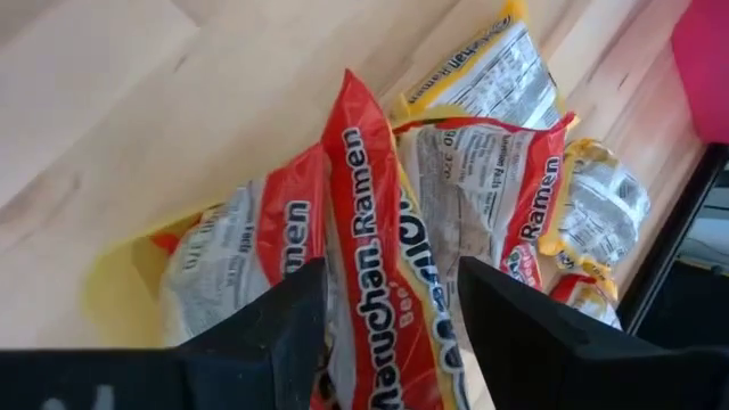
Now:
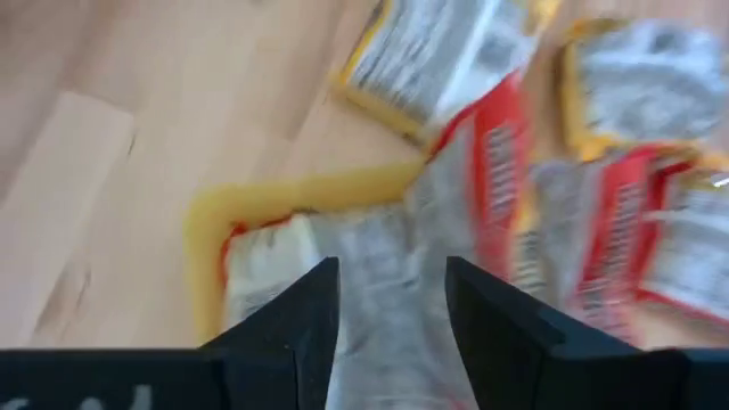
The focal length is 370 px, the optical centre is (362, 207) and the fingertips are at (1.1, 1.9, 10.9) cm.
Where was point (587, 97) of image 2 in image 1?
[568, 207]
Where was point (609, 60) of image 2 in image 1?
[595, 187]
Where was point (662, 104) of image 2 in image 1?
[606, 235]
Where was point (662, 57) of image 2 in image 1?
[621, 202]
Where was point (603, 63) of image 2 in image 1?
[590, 186]
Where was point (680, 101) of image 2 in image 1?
[614, 237]
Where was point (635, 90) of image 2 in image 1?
[597, 218]
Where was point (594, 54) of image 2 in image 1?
[587, 176]
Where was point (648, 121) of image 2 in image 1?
[593, 242]
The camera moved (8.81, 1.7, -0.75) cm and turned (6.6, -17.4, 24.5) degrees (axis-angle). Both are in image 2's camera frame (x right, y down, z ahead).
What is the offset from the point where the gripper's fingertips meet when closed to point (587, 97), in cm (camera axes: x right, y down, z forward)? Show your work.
Match in image 1: (568, 207)
Lens distortion: small
With the camera's turn undone = (568, 207) rotated by (-6.6, 17.4, -24.5) degrees = (729, 119)
Disparity in x = 729 − 587 = 142 px
Pixels from centre = 729 − 362 = 367 px
Depth = (focal length × move right − pixels from centre × move ahead) / disparity = (370 × 8.81 − 367 × (-0.75)) / 142 = (3259.7 − (-275.25)) / 142 = 3534.95 / 142 = 24.9 cm
Right of the camera ≈ 15.3 cm
Down from the camera ≈ -7.5 cm
Offset = (right, down, depth) − fingertips = (15.3, -7.5, 24.9) − (1.1, 1.9, 10.9) = (14.2, -9.4, 14.0) cm
If I closed now, would that point be between the fingertips? no
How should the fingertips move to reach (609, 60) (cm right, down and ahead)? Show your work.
Match in image 1: (595, 187)
Lens distortion: small
With the camera's turn undone = (595, 187) rotated by (-6.6, 17.4, -24.5) degrees = (754, 81)
Disparity in x = 754 − 609 = 145 px
Pixels from centre = 754 − 362 = 392 px
Depth = (focal length × move right − pixels from centre × move ahead) / disparity = (370 × 8.81 − 392 × (-0.75)) / 145 = (3259.7 − (-294)) / 145 = 3553.7 / 145 = 24.5 cm
Right of the camera ≈ 16.6 cm
Down from the camera ≈ -9.8 cm
Offset = (right, down, depth) − fingertips = (16.6, -9.8, 24.5) − (1.1, 1.9, 10.9) = (15.5, -11.7, 13.6) cm
If I closed now, would that point be between the fingertips? no
